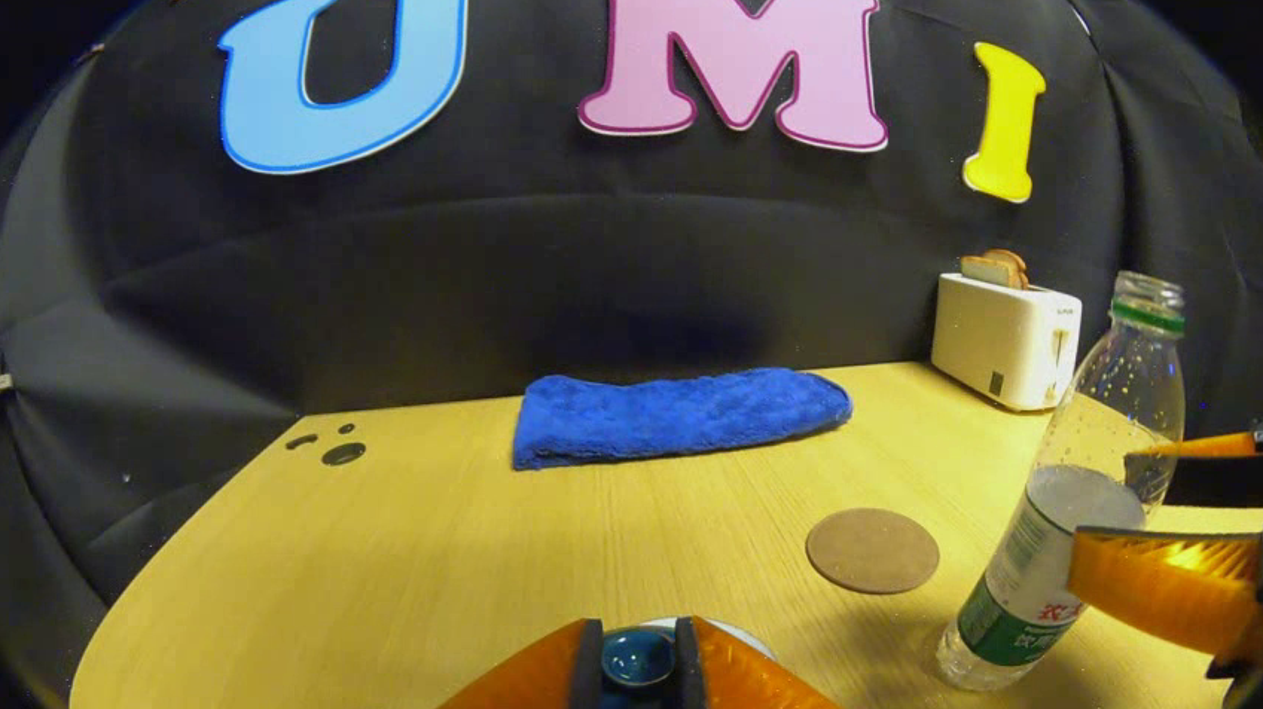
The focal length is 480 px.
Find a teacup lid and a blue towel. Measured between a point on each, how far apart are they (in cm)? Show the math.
Teacup lid: at (637, 654), depth ≈ 12.4 cm
Blue towel: at (676, 412), depth ≈ 51.3 cm
Offset across the image ≈ 8.8 cm
Depth offset = 51.3 - 12.4 = 38.9 cm
Straight-line distance = √(offset across the image² + depth offset²) = √(8.8² + 38.9²) = 39.9 cm
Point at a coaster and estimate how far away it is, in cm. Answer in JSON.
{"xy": [872, 550], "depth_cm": 28.9}
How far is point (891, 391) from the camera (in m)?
0.549
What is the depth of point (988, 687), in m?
0.146
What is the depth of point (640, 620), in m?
0.252
